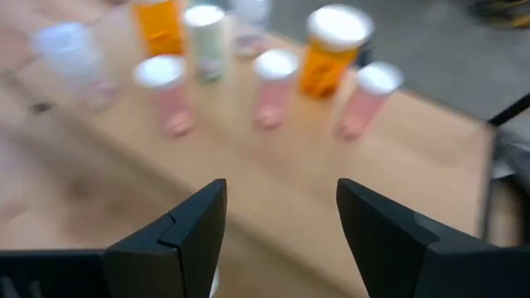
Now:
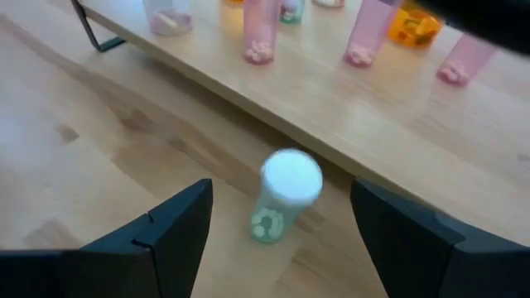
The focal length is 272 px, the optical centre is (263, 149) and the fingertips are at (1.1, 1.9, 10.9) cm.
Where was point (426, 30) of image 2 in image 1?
[326, 85]
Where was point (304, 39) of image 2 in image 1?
[223, 100]
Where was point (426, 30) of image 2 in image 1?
[327, 85]
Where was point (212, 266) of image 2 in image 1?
out of view
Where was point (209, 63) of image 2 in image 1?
[137, 138]
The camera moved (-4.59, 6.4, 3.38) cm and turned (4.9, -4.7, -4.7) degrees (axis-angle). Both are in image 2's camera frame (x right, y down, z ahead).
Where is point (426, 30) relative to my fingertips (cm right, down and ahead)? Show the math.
Same point in image 1: (326, 85)
Lens distortion: small
Without the rotation = (326, 85) rotated by (-4.9, 4.7, 4.7) degrees = (353, 114)
Parallax in y = 114 - 30 = 84 px
Pixels from centre = 114 - 149 = -35 px
Depth = (focal length * move down - pixels from centre * move ahead) / parallax = (272 * 6.4 - (-35) * 3.38) / 84 = (1740.8 - (-118.3)) / 84 = 1859.1 / 84 = 22.1 cm
Right of the camera ~ 13.4 cm
Down from the camera ~ -9.8 cm
From the fingertips = (right, down, depth) - fingertips = (13.4, -9.8, 22.1) - (1.1, 1.9, 10.9) = (12.3, -11.7, 11.2) cm
Would the fingertips close on that exact spot? no
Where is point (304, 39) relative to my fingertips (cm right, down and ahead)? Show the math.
Same point in image 1: (223, 100)
Lens distortion: small
Without the rotation = (223, 100) rotated by (-4.9, 4.7, 4.7) degrees = (249, 122)
Parallax in y = 122 - 39 = 83 px
Pixels from centre = 122 - 149 = -27 px
Depth = (focal length * move down - pixels from centre * move ahead) / parallax = (272 * 6.4 - (-27) * 3.38) / 83 = (1740.8 - (-91.26)) / 83 = 1832.06 / 83 = 22.1 cm
Right of the camera = (x - centre x) * depth / focal length = (304 - 263) * 22.1 / 272 = 3.3 cm
Down from the camera = (y - centre y) * depth / focal length = (39 - 149) * 22.1 / 272 = -8.9 cm
From the fingertips = (right, down, depth) - fingertips = (3.3, -8.9, 22.1) - (1.1, 1.9, 10.9) = (2.2, -10.8, 11.2) cm
Would the fingertips close on that exact spot? no
